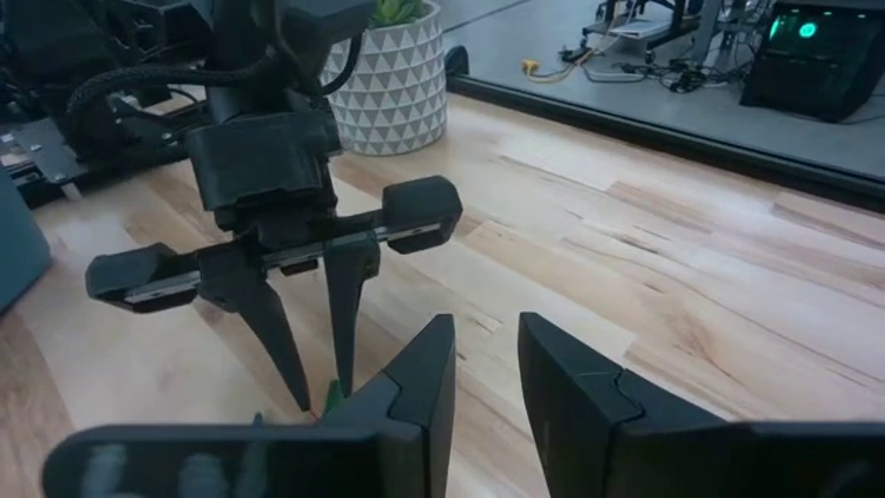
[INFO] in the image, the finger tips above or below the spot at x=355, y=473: above
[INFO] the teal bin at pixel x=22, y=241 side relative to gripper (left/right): left
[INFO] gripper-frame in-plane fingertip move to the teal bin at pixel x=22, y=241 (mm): left: 337; down: 58
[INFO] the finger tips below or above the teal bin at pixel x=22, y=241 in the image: below
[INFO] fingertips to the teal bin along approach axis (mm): 228
